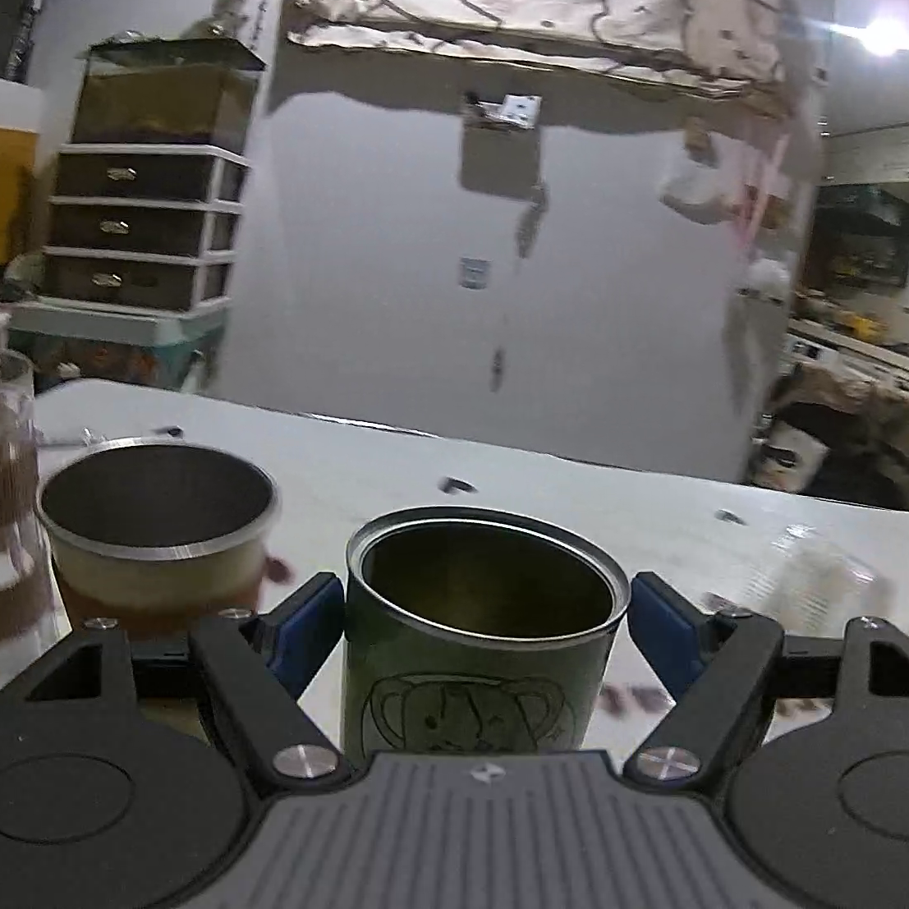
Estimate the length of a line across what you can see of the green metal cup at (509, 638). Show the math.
Actual size ≈ 6.1 cm
Edges: (343, 634), (614, 641)
Size in pixels = √((614 − 343)² + (641 − 634)²) = 271 px
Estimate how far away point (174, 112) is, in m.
0.825
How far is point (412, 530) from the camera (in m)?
0.155
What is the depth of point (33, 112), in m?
0.912
